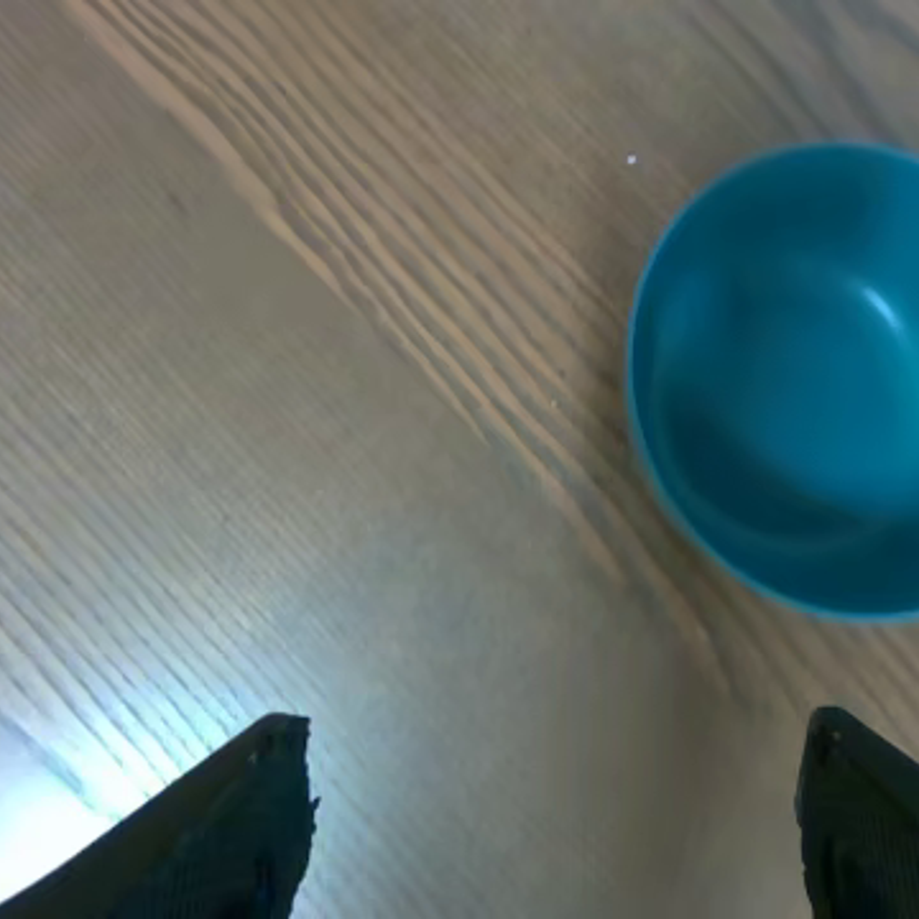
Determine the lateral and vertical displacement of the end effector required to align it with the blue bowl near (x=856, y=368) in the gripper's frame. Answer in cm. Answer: Move the gripper 13.6 cm right and 4.7 cm down.
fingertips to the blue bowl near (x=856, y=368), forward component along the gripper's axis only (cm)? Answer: 26.3 cm from the fingertips.
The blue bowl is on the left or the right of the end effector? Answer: Right, I think.
